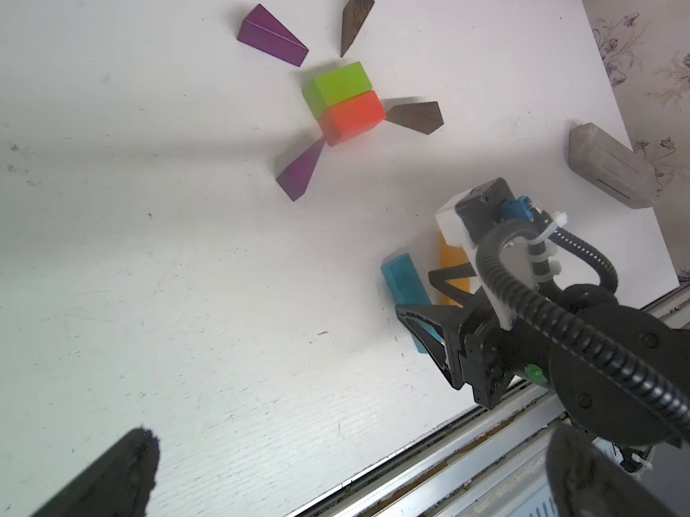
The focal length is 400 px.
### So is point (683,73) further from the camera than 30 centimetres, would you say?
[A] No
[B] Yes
B

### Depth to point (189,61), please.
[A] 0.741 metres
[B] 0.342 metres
B

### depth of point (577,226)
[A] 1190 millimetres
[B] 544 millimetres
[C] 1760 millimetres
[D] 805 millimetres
B

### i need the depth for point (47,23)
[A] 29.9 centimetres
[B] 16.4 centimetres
A

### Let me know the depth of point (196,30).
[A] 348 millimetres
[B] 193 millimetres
A

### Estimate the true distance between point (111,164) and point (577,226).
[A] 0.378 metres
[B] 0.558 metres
B

